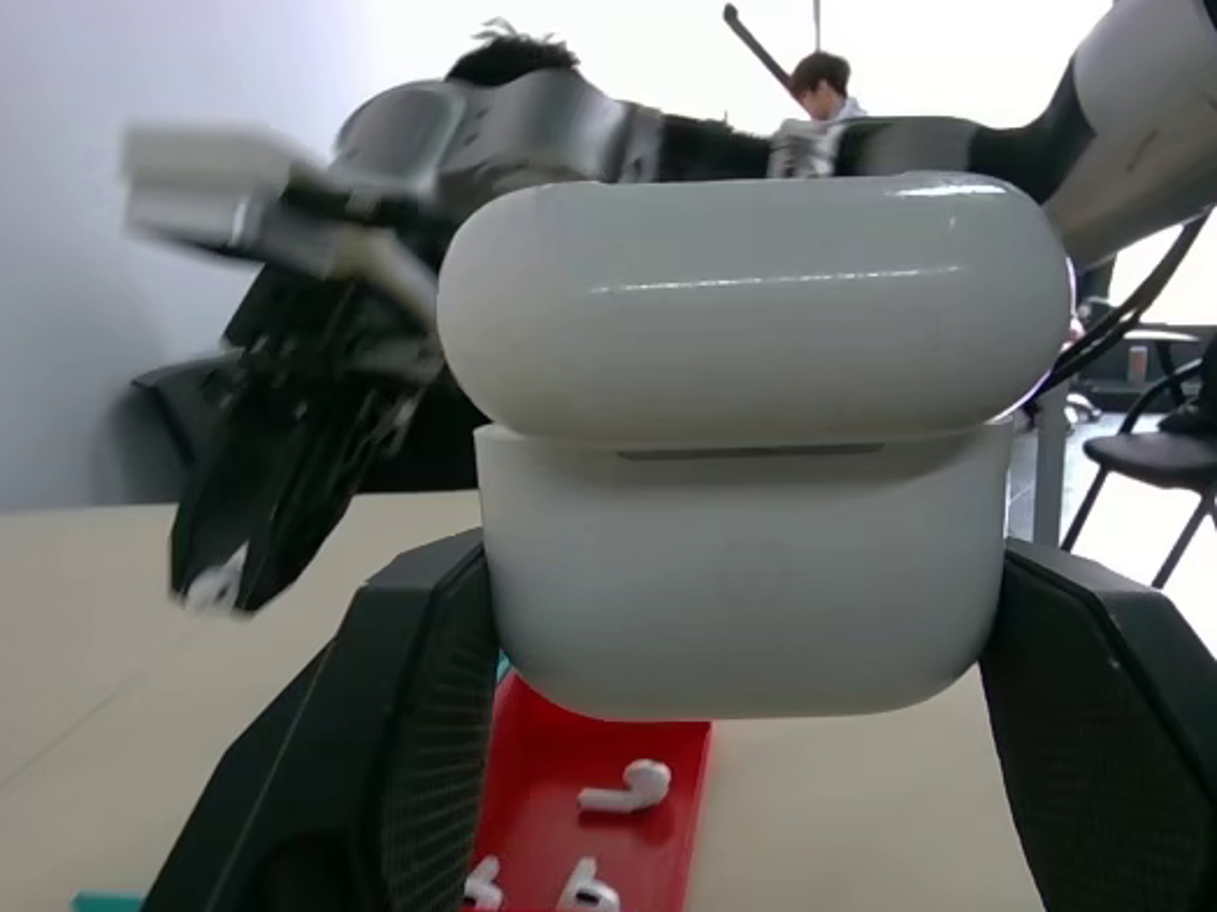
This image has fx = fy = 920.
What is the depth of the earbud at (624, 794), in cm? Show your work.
True size ≈ 3.0 cm
Opposite edges: (595, 811), (668, 770)
Size in the image = sqrt((668 - 595)^2 + (811 - 770)^2) = 84 px
Depth = focal length * true size / size in the image = 920 * 3.0 / 84 = 32.9 cm
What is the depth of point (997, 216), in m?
0.076
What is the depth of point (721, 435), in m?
0.079
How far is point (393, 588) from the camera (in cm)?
8.2
